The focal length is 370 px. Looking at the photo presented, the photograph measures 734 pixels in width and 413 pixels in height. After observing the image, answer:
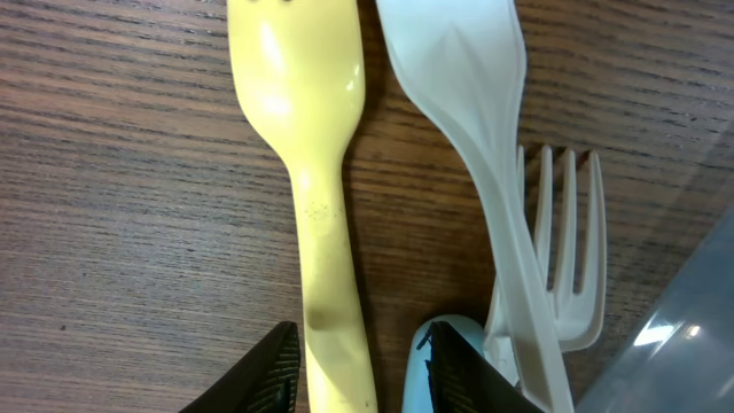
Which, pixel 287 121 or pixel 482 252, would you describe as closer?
pixel 287 121

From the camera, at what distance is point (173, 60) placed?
0.083 m

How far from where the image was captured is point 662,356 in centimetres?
11.5

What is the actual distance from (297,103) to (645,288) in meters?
0.107

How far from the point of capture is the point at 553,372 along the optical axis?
81 mm

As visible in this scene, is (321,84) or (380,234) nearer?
(321,84)

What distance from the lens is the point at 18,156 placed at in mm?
93

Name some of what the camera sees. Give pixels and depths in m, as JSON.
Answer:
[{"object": "yellow plastic utensil", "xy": [325, 196], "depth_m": 0.089}, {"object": "pale blue plastic utensil", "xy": [420, 386], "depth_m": 0.111}, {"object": "white plastic fork", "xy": [482, 137], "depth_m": 0.082}]

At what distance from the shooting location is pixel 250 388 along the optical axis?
61mm

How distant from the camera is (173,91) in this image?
8.5 centimetres

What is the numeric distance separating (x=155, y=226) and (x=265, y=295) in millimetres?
35

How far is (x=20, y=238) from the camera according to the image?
103 millimetres

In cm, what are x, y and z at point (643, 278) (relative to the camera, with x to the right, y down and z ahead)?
(7.8, 2.0, 10.3)

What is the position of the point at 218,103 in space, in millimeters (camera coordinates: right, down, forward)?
(-35, -24, 86)

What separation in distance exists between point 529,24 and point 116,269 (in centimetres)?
12.4

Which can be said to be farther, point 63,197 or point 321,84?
point 63,197

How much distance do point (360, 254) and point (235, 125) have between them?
46 millimetres

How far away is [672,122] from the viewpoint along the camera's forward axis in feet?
0.282
